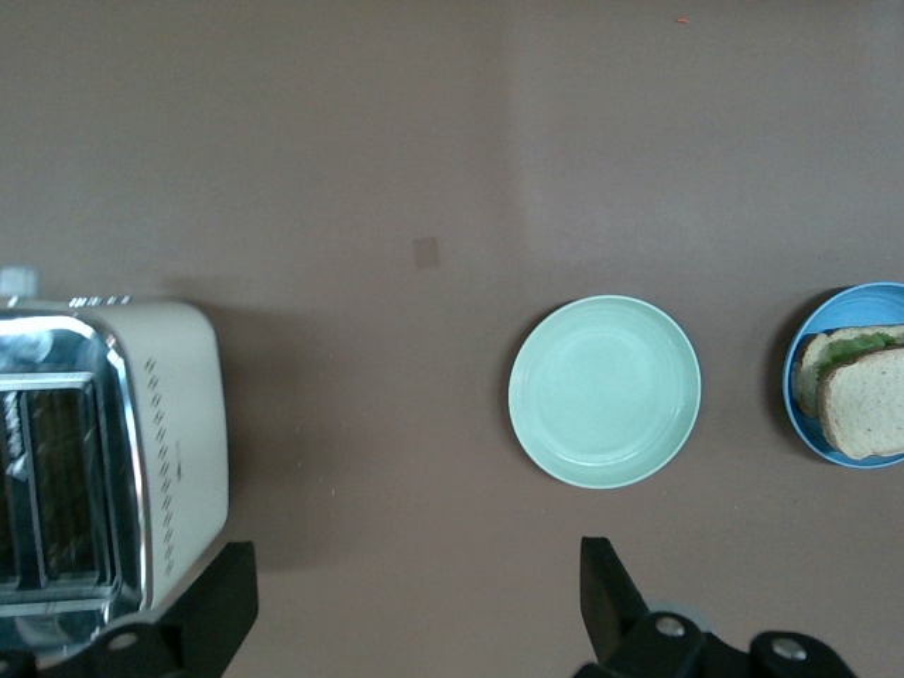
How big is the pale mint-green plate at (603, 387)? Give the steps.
Real size ≈ 19.9 cm
Edges: (604, 295), (604, 488)
Size in pixels = 488 - 295 = 193 px
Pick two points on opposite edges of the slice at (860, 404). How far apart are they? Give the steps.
Real size ≈ 10.1 cm
Edges: (860, 358), (860, 458)
Size in pixels = 458 - 358 = 100 px
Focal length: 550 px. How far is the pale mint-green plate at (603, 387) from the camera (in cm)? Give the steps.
Depth = focal length · real size / size in pixels = 550 · 19.9 / 193 = 56.7 cm
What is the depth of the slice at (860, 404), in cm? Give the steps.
Depth = focal length · real size / size in pixels = 550 · 10.1 / 100 = 55.5 cm
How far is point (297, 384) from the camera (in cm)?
55.5
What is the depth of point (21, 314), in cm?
35.7
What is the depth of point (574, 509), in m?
0.587
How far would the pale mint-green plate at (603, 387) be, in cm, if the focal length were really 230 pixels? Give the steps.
Depth = focal length · real size / size in pixels = 230 · 19.9 / 193 = 23.7 cm
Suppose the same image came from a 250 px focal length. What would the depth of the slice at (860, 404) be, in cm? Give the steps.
Depth = focal length · real size / size in pixels = 250 · 10.1 / 100 = 25.2 cm
